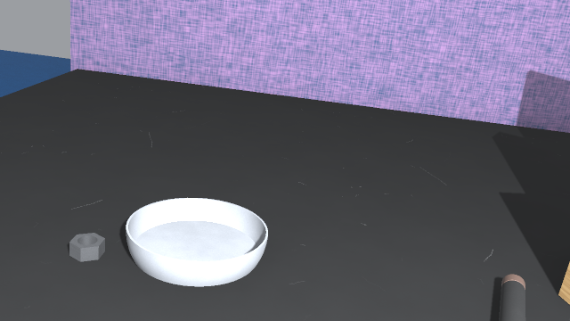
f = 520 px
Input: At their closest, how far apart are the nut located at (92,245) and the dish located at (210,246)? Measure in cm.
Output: 1.4 centimeters
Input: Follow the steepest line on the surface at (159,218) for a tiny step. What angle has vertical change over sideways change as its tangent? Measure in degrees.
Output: 74°
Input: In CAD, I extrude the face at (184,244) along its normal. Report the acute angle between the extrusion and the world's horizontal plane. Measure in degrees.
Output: 90°
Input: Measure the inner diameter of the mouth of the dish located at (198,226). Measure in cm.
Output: 9.4 centimeters
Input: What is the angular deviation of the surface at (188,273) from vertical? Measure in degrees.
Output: 10°
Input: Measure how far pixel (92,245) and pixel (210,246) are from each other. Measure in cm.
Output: 8.0 centimeters
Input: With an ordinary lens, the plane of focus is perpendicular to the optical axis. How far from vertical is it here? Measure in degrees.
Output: 19°
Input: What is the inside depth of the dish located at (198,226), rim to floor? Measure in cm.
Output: 1.7 centimeters
